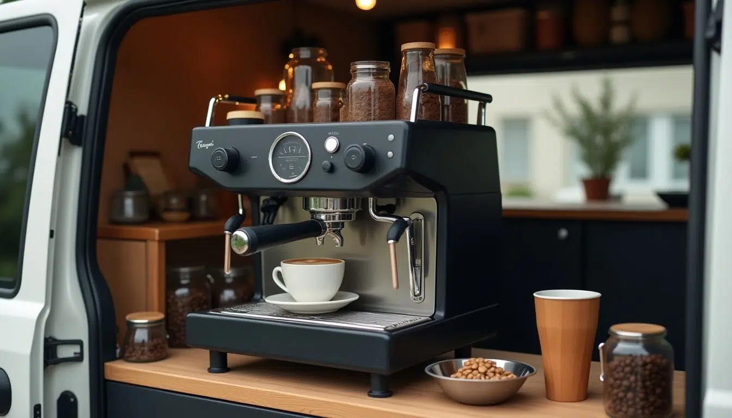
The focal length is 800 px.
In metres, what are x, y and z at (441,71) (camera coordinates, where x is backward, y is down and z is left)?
(-1.54, -0.26, -0.14)

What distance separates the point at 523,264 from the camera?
11.2ft

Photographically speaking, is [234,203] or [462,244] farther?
[234,203]

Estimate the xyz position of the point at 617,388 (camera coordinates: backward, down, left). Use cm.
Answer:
(-119, 27, -37)

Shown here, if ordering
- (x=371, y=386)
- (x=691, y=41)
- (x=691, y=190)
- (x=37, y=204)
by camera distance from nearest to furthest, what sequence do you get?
(x=691, y=190)
(x=371, y=386)
(x=37, y=204)
(x=691, y=41)

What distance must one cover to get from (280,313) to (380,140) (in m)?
0.41

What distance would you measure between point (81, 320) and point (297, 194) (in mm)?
586

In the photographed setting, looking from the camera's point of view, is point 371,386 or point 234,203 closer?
point 371,386

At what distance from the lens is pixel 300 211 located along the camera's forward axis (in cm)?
162

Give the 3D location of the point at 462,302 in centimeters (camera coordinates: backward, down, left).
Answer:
(-148, 17, -18)

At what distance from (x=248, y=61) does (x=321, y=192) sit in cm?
118

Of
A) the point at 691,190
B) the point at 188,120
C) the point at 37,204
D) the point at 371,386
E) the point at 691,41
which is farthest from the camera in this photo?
the point at 691,41

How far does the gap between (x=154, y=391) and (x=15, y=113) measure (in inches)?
27.7

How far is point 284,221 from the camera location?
1639 millimetres

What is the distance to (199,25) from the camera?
2250 mm

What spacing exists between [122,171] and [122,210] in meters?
0.14

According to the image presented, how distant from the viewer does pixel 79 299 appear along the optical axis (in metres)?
1.68

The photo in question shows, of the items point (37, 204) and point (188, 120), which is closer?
point (37, 204)

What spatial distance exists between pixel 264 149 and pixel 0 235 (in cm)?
74

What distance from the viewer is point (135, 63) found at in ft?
6.67

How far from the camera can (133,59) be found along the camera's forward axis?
203 centimetres

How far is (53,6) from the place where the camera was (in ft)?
5.62

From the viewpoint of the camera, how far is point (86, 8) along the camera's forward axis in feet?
5.67
